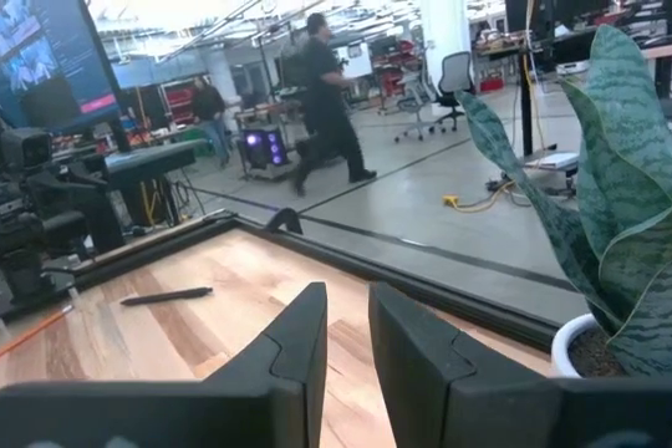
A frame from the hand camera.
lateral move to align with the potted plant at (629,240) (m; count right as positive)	+0.126
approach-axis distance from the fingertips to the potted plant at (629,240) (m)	0.062
